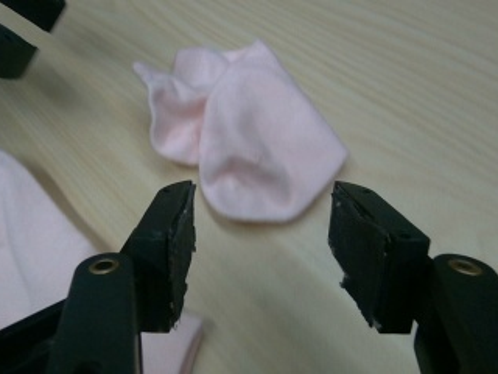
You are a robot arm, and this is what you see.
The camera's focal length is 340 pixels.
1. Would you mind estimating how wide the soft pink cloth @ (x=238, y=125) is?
7.2 centimetres
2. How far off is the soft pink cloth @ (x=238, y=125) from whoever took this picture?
16.6 centimetres
